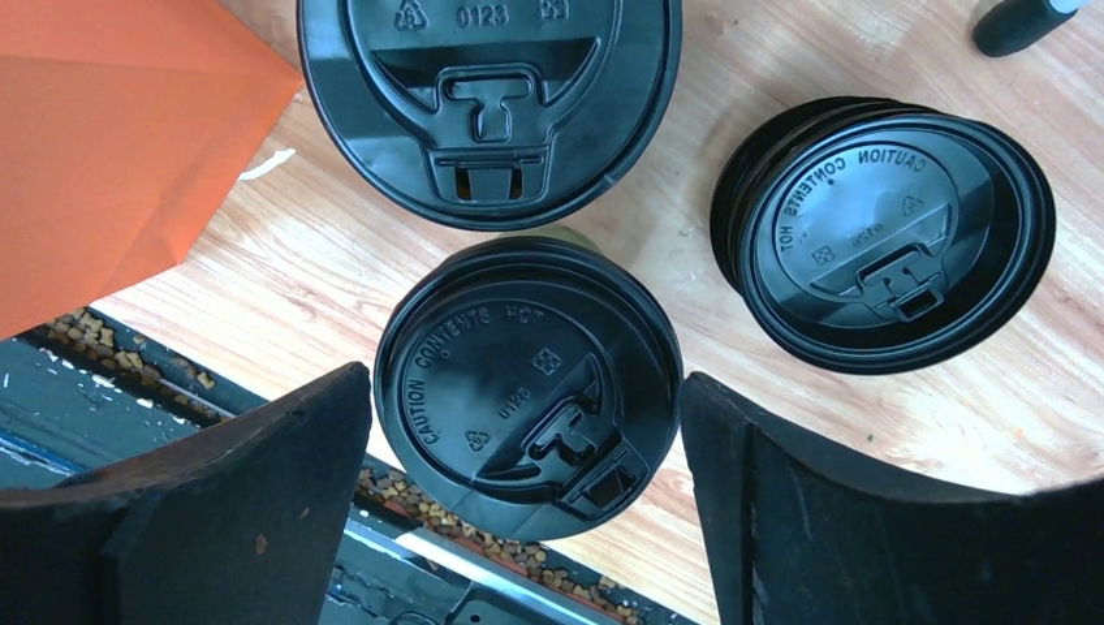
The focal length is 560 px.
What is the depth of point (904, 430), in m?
0.28
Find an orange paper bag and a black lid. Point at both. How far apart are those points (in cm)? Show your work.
Orange paper bag: pixel (147, 91), depth ≈ 15.2 cm
Black lid: pixel (492, 103), depth ≈ 12.7 cm
Difference in the image plane ≈ 9.8 cm
Depth difference = 15.2 - 12.7 = 2.5 cm
Total distance = √(difference in the image plane² + depth difference²) = √(9.8² + 2.5²) = 10.1 cm
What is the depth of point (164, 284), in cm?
27.0
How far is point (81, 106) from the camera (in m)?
0.13
